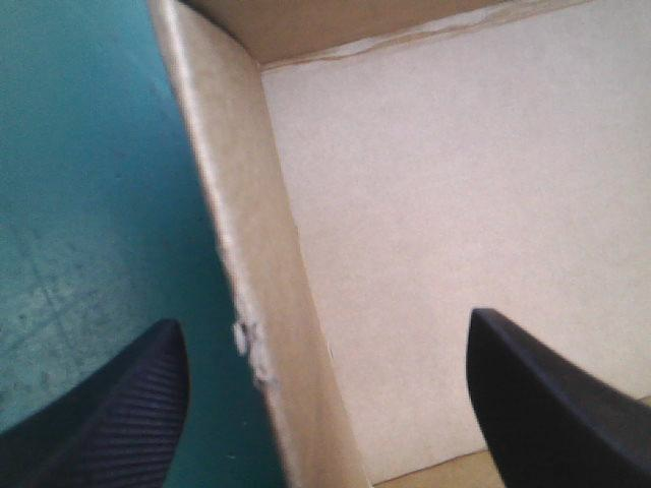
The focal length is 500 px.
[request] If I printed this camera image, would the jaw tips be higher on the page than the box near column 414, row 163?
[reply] no
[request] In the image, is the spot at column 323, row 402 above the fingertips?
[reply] no
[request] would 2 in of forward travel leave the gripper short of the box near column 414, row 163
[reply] yes
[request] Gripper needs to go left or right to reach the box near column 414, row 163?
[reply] right
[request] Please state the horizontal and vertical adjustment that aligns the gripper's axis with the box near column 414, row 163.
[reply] right by 1.3 in / up by 1.0 in
